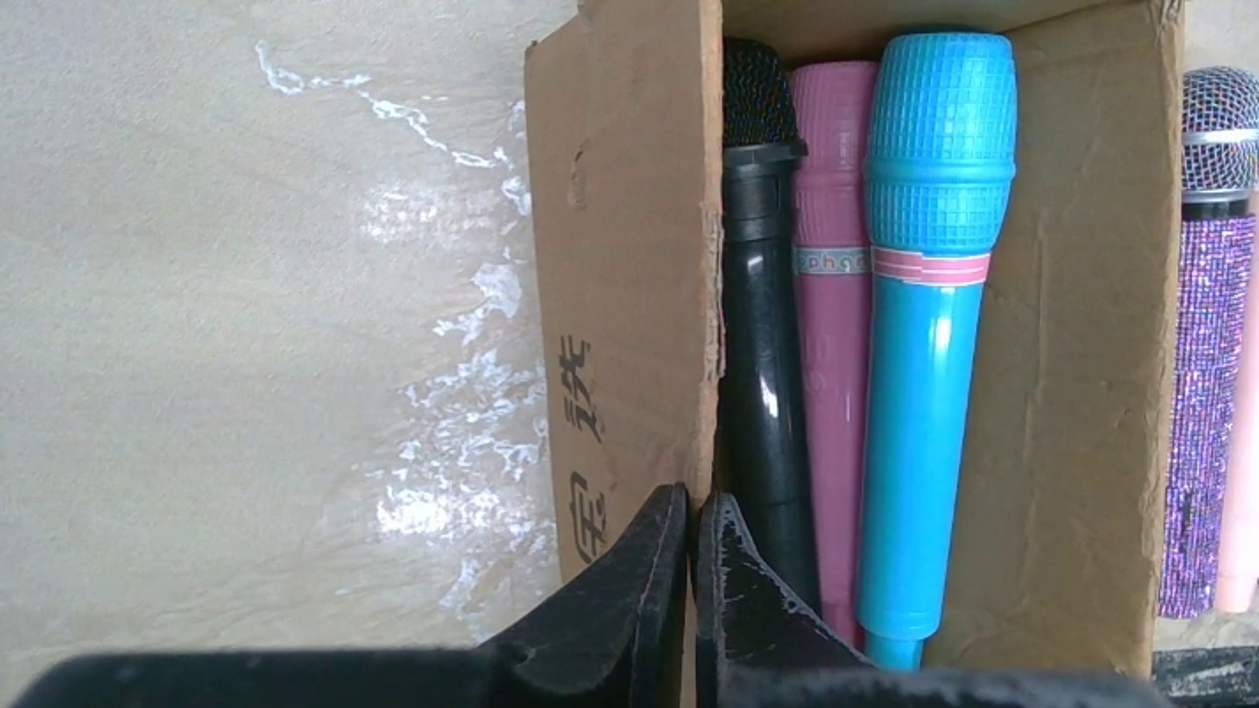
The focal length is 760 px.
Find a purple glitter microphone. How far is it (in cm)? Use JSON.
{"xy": [1228, 97], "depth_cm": 29.1}
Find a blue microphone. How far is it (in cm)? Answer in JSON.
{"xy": [942, 142], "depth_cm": 21.6}
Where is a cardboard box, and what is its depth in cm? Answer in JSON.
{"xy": [1051, 602], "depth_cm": 24.5}
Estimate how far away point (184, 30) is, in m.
0.244
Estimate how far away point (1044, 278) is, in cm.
23.3
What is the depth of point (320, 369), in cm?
27.3
